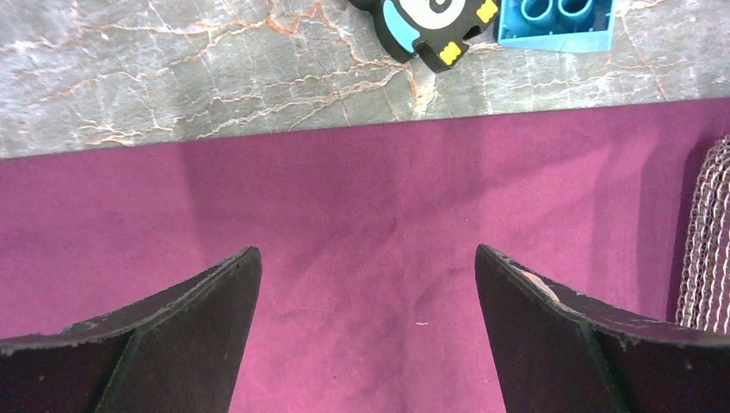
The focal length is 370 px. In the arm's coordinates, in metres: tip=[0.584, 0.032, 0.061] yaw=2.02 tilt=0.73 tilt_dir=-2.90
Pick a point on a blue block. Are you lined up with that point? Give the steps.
Blue block: at (555, 21)
Where the gripper would land if lowered vertically: (350, 228)
Error right in the picture ≈ 0.094 m
Error up in the picture ≈ 0.099 m
Picture right, in the arm's axes = (cos(yaw), sin(yaw)) = (cos(2.02), sin(2.02)) = (-0.434, 0.901)
Picture up, in the arm's axes = (-sin(yaw), cos(yaw)) = (-0.901, -0.434)
Move = error right × picture right + error up × picture up = 0.094 × (-0.434, 0.901) + 0.099 × (-0.901, -0.434) = (-0.130, 0.042) m
Target = tip + move = (0.584, 0.032) + (-0.130, 0.042) = (0.454, 0.074) m
Length of the move = √((-0.130)² + 0.042²) = 0.137 m
Lined up (within 0.02 m)? 0.137 ≥ 0.02, so no
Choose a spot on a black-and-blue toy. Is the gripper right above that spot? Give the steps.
Black-and-blue toy: at (426, 21)
Where the gripper would land if lowered vertically: (350, 228)
Error right in the picture ≈ 0.031 m
Error up in the picture ≈ 0.095 m
Picture right, in the arm's axes = (cos(yaw), sin(yaw)) = (cos(2.02), sin(2.02)) = (-0.434, 0.901)
Picture up, in the arm's axes = (-sin(yaw), cos(yaw)) = (-0.901, -0.434)
Move = error right × picture right + error up × picture up = 0.031 × (-0.434, 0.901) + 0.095 × (-0.901, -0.434) = (-0.099, -0.013) m
Target = tip + move = (0.584, 0.032) + (-0.099, -0.013) = (0.485, 0.019) m
Length of the move = √((-0.099)² + (-0.013)²) = 0.100 m
Lined up (within 0.02 m)? 0.100 ≥ 0.02, so no
